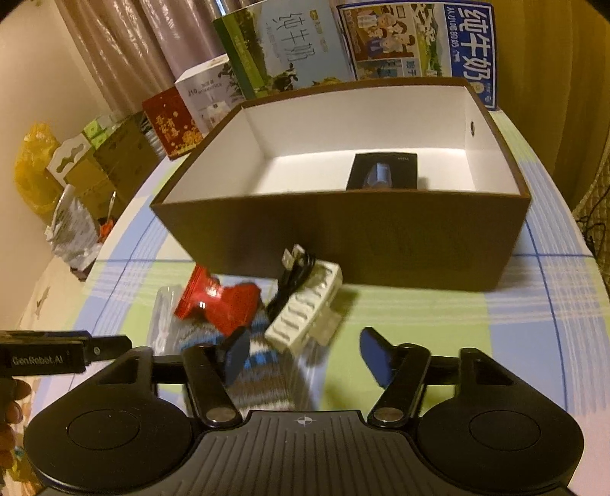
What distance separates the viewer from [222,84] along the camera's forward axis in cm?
45.8

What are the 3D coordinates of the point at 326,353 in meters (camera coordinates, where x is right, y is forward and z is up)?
(0.020, 0.249, -0.081)

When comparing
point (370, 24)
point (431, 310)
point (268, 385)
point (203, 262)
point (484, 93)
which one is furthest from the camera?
point (484, 93)

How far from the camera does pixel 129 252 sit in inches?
17.53

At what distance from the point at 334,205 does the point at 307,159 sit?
273 mm

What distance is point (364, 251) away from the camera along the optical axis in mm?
235

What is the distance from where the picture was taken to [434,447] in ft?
0.145

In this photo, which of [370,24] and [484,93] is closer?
[370,24]

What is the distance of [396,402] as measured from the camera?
6.2 centimetres

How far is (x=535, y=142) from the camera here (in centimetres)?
51.2

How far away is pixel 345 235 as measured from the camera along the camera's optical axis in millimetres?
225

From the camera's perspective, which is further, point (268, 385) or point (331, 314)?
point (331, 314)

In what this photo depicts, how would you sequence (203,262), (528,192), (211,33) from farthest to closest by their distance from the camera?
(211,33) → (203,262) → (528,192)

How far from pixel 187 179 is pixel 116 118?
4.461ft

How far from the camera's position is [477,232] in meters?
0.181

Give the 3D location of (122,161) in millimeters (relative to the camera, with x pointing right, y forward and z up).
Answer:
(-832, 1047, 467)

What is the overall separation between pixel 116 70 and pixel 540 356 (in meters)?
2.179

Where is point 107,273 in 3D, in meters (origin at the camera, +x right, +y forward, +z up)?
(-0.359, 0.430, -0.017)

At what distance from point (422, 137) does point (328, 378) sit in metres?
0.353

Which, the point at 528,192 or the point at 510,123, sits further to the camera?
the point at 510,123

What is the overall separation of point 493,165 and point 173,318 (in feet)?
1.142

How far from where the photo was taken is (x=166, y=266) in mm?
388

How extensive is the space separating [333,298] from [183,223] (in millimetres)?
168
